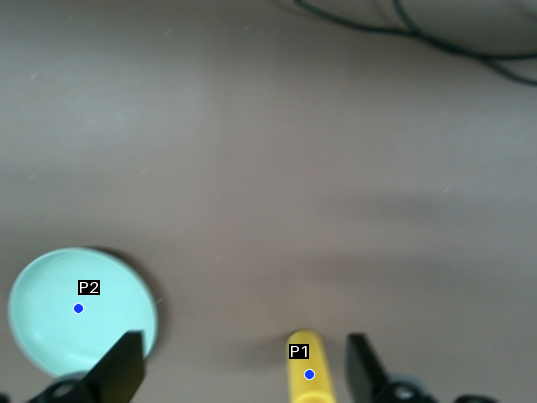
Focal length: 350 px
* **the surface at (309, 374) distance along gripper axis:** 21.6 cm
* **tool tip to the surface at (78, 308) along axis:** 31.0 cm
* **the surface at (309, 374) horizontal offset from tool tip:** 5.6 cm right
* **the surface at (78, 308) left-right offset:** 25.8 cm left
